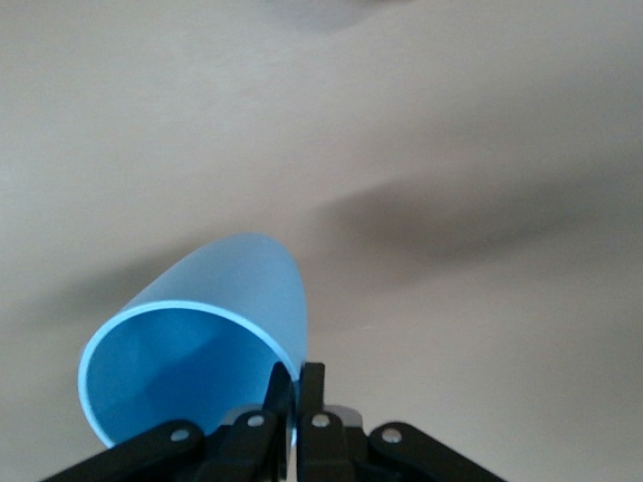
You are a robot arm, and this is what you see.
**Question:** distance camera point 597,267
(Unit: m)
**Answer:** roughly 0.352 m

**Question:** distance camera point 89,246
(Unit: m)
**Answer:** roughly 0.420 m

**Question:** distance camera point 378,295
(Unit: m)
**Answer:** roughly 0.392 m

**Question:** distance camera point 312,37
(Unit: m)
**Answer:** roughly 0.324 m

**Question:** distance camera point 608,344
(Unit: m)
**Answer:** roughly 0.375 m

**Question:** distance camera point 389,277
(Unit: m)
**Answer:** roughly 0.384 m

